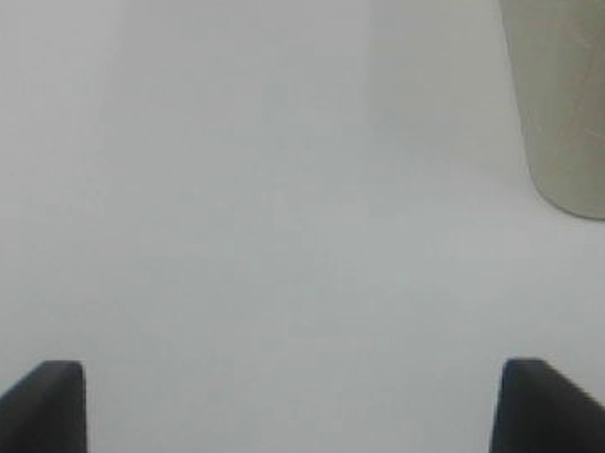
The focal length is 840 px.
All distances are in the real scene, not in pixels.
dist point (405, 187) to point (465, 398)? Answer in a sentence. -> A string stretched from point (405, 187) to point (465, 398) would measure 12.0 cm.
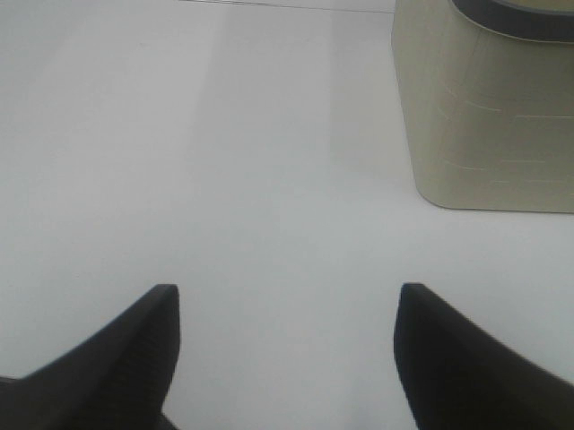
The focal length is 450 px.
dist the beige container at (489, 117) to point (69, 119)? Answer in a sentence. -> A string stretched from the beige container at (489, 117) to point (69, 119) would measure 43.0 cm.
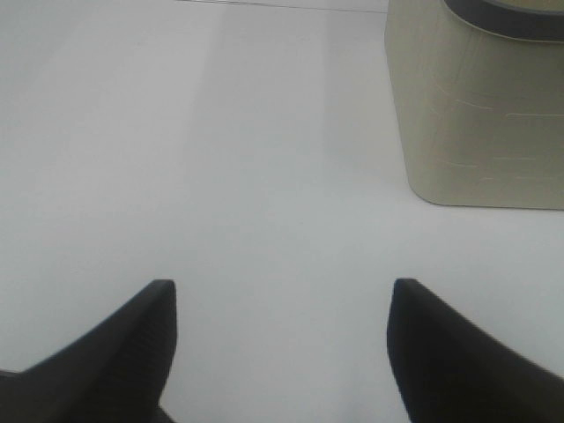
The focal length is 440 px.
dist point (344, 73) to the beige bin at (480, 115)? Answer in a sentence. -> A string stretched from point (344, 73) to the beige bin at (480, 115) would measure 25.3 cm.
